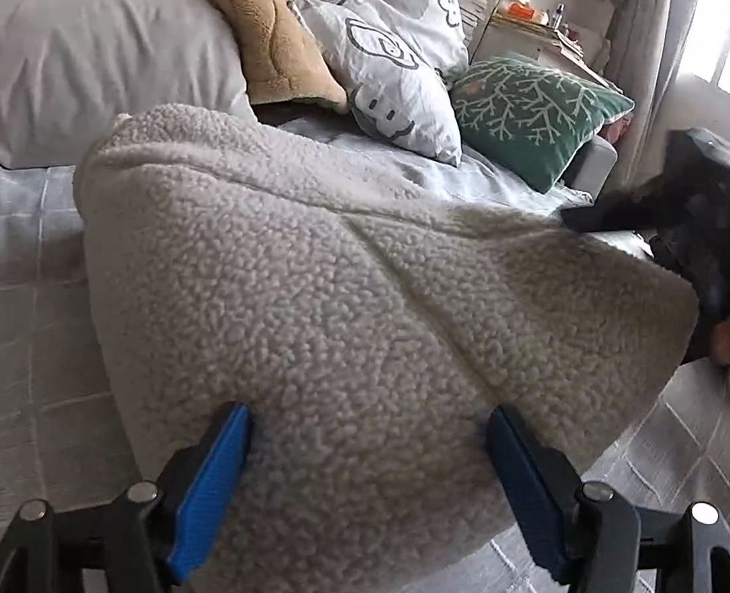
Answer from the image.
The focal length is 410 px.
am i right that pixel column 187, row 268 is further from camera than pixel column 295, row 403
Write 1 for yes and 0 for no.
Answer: 1
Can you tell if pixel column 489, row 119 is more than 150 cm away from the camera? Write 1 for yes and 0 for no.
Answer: 0
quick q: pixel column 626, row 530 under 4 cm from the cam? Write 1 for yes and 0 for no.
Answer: 0
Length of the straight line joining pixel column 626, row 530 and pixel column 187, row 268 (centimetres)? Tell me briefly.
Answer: They're about 15.5 cm apart.
